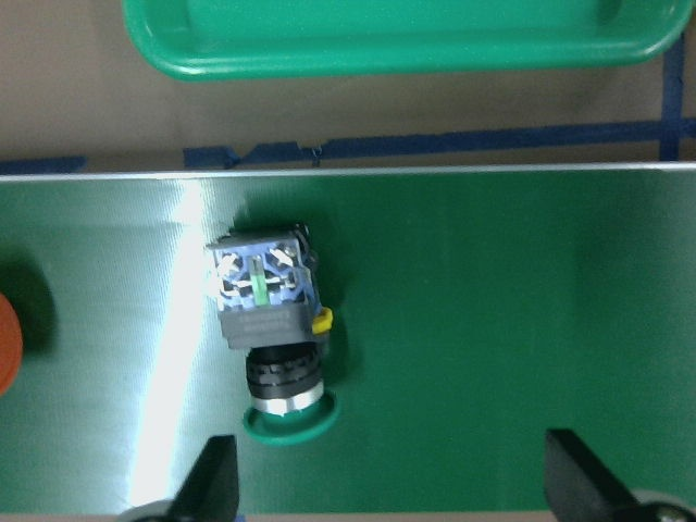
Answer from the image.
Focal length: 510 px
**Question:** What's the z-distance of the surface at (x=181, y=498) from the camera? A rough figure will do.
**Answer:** The range from the camera to the surface at (x=181, y=498) is 11 cm.

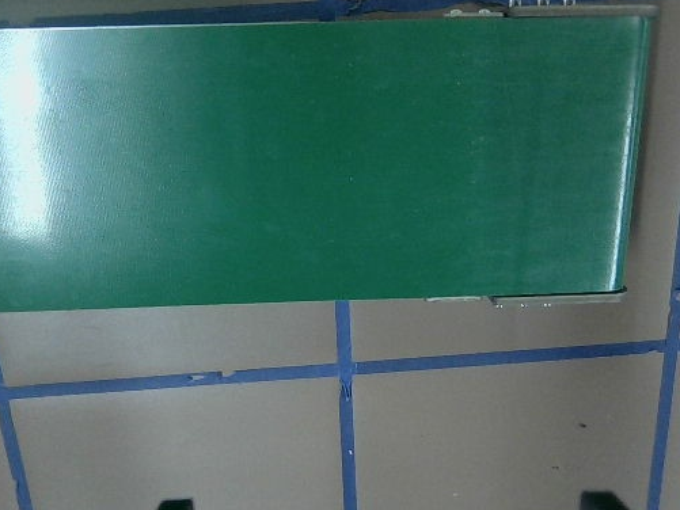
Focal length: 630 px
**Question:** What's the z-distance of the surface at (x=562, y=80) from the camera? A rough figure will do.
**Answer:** The range from the camera to the surface at (x=562, y=80) is 34 cm.

